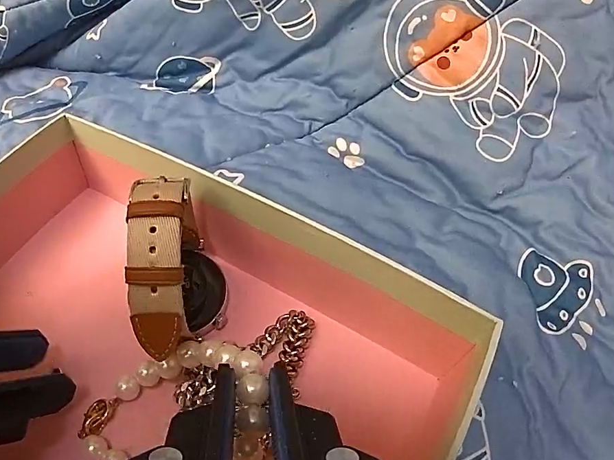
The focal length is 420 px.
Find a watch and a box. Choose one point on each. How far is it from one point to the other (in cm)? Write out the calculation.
Watch: at (175, 286), depth: about 12.3 cm
Box: at (27, 249), depth: about 18.8 cm
Difference across the image: about 8.9 cm
Depth difference = 18.8 - 12.3 = 6.5 cm
Straight-line distance = sqrt(difference across the image^2 + depth difference^2) = sqrt(8.9^2 + 6.5^2) = 11.0 cm
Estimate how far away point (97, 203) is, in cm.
20.5
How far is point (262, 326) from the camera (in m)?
0.165
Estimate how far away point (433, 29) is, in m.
0.180
